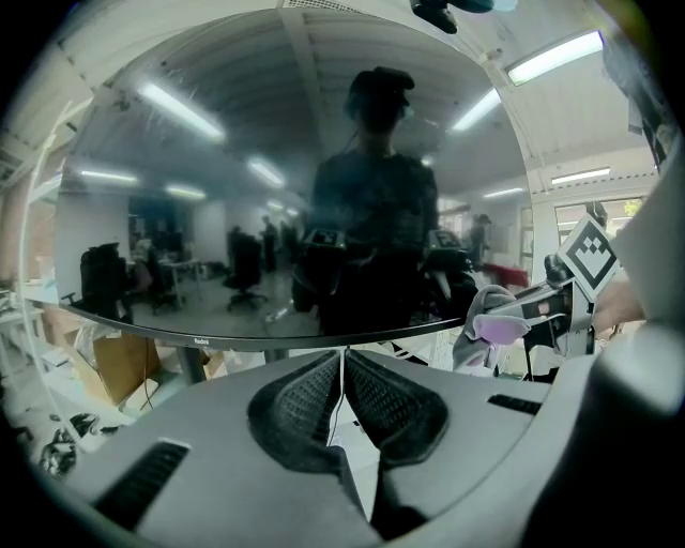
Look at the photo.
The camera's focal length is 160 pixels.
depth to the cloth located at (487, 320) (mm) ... 166
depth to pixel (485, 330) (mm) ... 168
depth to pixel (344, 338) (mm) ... 207
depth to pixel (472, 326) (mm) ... 187
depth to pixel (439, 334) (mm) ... 579
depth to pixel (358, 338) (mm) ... 210
